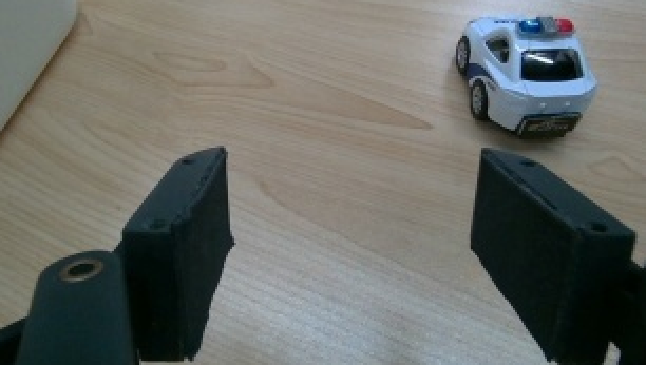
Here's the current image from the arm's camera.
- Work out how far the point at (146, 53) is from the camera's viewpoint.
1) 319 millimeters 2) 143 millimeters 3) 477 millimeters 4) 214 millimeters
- 4)
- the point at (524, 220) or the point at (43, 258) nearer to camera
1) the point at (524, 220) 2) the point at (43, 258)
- 1)
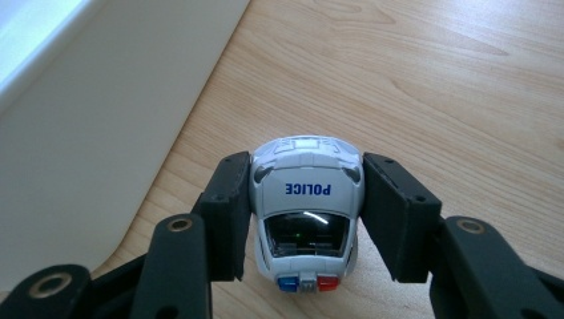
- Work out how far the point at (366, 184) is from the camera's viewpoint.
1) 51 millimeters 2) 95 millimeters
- 2)
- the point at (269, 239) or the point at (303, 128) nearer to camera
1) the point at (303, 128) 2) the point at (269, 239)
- 2)
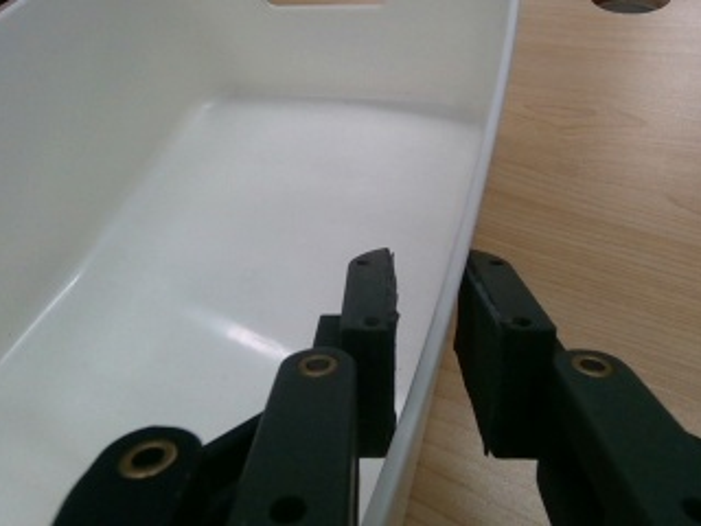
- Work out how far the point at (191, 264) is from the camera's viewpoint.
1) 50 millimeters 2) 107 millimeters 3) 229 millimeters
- 3)
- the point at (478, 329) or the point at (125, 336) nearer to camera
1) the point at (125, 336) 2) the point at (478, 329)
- 2)
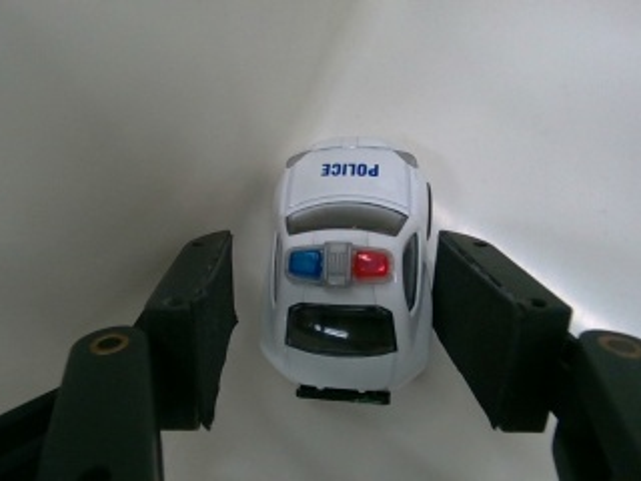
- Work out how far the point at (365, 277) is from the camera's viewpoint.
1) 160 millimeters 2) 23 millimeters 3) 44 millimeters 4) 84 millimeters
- 4)
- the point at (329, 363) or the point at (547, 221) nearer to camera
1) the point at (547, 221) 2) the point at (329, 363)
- 2)
